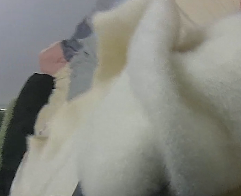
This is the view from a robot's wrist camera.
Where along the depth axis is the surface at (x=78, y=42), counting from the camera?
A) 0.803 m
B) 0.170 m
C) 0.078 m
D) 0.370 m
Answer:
A)
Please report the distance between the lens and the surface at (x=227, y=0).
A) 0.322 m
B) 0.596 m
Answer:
A)
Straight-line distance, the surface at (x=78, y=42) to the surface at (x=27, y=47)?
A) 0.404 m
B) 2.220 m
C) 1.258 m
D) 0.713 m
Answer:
C)
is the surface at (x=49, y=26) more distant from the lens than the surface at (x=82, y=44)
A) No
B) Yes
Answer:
B)
